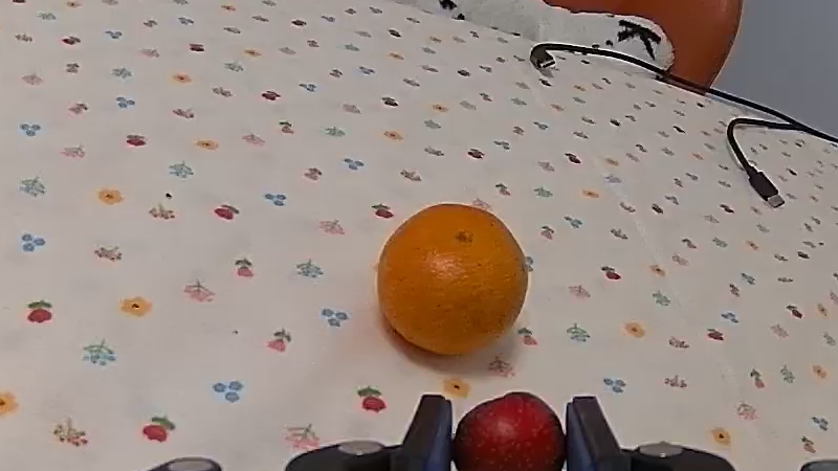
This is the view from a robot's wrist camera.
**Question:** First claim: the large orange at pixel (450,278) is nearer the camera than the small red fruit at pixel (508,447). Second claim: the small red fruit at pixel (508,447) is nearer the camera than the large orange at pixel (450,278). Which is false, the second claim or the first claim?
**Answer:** The first claim.

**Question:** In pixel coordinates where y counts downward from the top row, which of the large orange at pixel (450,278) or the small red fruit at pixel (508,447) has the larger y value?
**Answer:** The small red fruit.

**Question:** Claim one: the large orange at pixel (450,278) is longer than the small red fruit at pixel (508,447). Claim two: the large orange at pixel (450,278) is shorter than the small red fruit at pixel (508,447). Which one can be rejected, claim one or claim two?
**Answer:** Claim two.

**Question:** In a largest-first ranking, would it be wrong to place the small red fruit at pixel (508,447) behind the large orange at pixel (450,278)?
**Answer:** No.

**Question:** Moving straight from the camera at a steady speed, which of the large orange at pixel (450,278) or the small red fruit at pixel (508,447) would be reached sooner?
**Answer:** The small red fruit.

